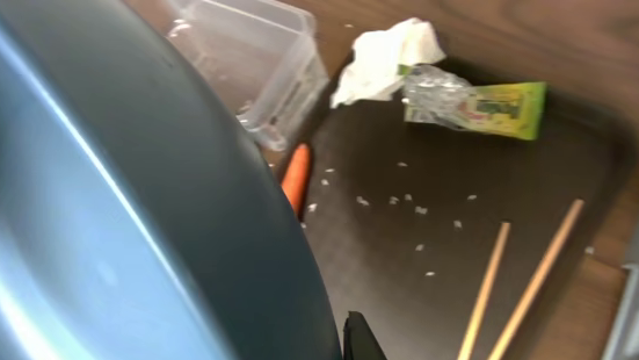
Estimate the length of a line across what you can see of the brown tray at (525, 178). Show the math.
True size: about 27.8 cm
Edge pixels: (314, 148), (564, 288)
Size in pixels = sqrt((564 - 314)^2 + (288 - 148)^2) = 287 px
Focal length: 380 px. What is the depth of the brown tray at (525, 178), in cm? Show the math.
Distance from the camera = focal length * true size / size in pixels = 380 * 27.8 / 287 = 36.8 cm
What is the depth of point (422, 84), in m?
0.39
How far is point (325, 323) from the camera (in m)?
0.08
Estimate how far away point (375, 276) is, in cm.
37.1
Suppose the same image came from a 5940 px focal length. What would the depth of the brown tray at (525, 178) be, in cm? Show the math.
Distance from the camera = focal length * true size / size in pixels = 5940 * 27.8 / 287 = 575.4 cm
